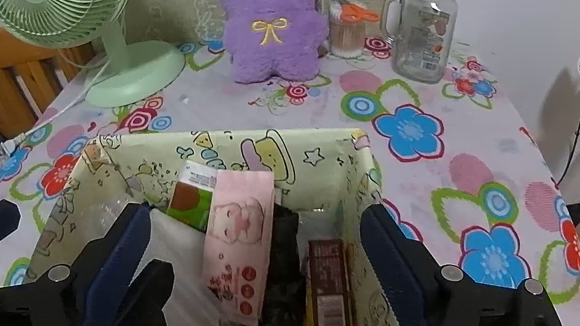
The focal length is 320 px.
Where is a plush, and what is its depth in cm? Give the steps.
Pixel: (275, 31)
Edge pixels: (224, 10), (315, 0)
Span in pixels = sqrt((315 - 224)**2 + (10 - 0)**2) = 92 px
True span ~ 12.0 cm
Distance from the camera = focal length * true span / span in pixels = 320 * 12.0 / 92 = 41.7 cm
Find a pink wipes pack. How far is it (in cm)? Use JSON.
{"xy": [241, 218], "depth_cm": 17.6}
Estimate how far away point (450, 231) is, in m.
0.223
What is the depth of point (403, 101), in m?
0.359
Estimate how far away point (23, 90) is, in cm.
68.5
